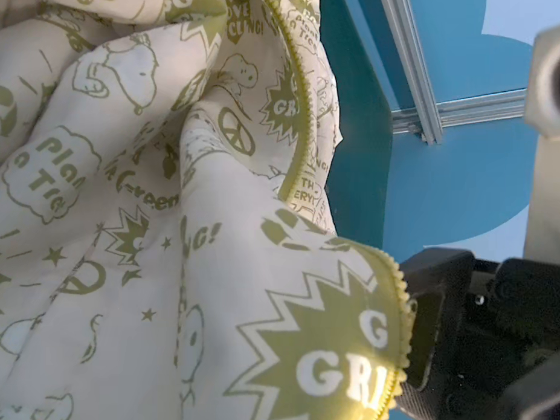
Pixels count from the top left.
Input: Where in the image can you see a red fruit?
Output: I'd need a view that shows the red fruit, and this one doesn't.
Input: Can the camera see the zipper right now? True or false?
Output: True.
